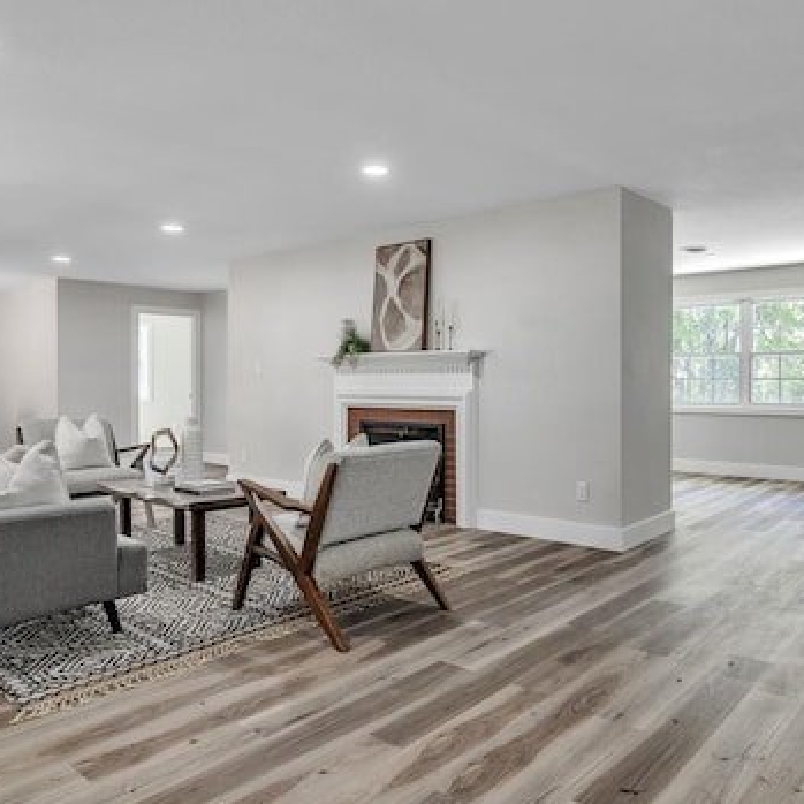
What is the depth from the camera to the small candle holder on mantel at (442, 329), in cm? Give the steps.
Edges: (444, 301), (442, 351)
Real size across the view ≈ 39.3 cm
Size in the image = sqrt((444 - 442)^2 + (351 - 301)^2) = 50 px
Focal length ≈ 720 px
Distance from the camera = focal length * real size / size in the image = 720 * 39.3 / 50 = 565.9 cm
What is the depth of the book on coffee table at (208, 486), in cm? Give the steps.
Edges: (175, 490), (235, 484)
Real size across the view ≈ 36.1 cm
Size in the image = sqrt((235 - 175)^2 + (490 - 484)^2) = 60 px
Distance from the camera = focal length * real size / size in the image = 720 * 36.1 / 60 = 433.2 cm
